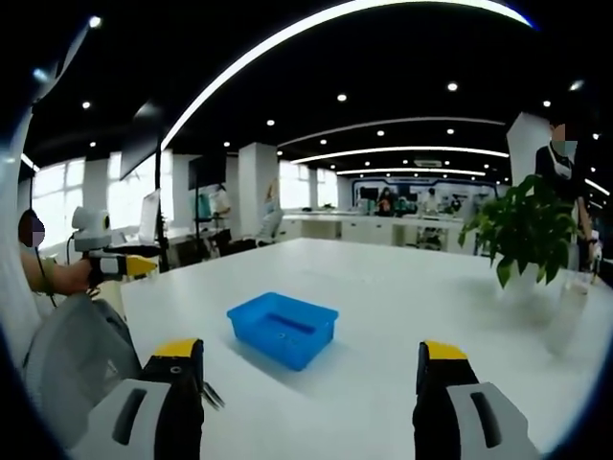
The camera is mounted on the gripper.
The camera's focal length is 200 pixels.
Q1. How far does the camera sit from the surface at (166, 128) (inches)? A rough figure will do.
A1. Depth: 100 inches.

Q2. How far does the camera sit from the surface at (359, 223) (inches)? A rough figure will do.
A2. Depth: 109 inches.

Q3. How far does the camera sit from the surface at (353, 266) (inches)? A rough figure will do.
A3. Depth: 30 inches.

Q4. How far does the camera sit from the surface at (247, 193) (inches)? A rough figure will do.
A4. Depth: 160 inches.

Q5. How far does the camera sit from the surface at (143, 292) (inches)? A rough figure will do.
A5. Depth: 19 inches.

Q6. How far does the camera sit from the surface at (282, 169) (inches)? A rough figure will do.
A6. Depth: 202 inches.

